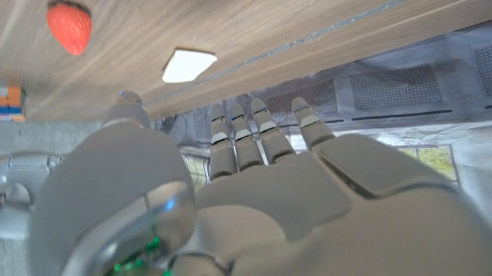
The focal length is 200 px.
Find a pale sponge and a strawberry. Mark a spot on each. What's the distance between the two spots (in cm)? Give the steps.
Pale sponge: pixel (189, 64), depth ≈ 38.6 cm
Strawberry: pixel (70, 26), depth ≈ 20.7 cm
Difference in the image plane ≈ 9.5 cm
Depth difference = 38.6 − 20.7 = 17.9 cm
Straight-line distance = √(difference in the image plane² + depth difference²) = √(9.5² + 17.9²) = 20.3 cm
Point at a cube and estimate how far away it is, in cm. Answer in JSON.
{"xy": [1, 101], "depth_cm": 38.5}
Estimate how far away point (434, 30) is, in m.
0.43
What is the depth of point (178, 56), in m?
0.36
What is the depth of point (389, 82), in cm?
49.8
